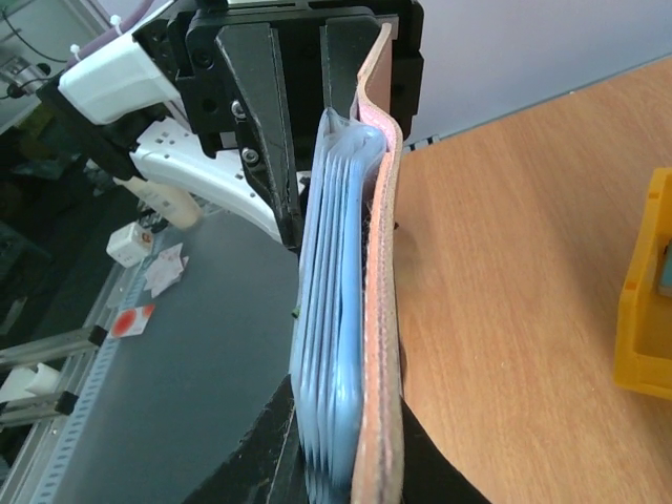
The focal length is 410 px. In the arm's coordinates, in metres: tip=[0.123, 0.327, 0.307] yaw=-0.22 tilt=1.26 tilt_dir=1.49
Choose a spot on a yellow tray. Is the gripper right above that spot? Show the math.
Yellow tray: pixel (649, 315)
Where the gripper would land: below the image
Offset right in the image ≈ 0.163 m
Offset up in the image ≈ 0.160 m
Image right, in the arm's axes = (cos(yaw), sin(yaw)) = (cos(-0.22), sin(-0.22)) = (0.976, -0.218)
Image up, in the arm's axes = (-sin(yaw), cos(yaw)) = (0.218, 0.976)
Move = offset right × image right + offset up × image up = 0.163 × (0.976, -0.218) + 0.160 × (0.218, 0.976) = (0.194, 0.121) m
New position = tip + move = (0.123, 0.327) + (0.194, 0.121) = (0.317, 0.448) m
Distance to move = √(0.194² + 0.121²) = 0.229 m
Lined up (within 0.02 m)? 0.229 ≥ 0.02, so no
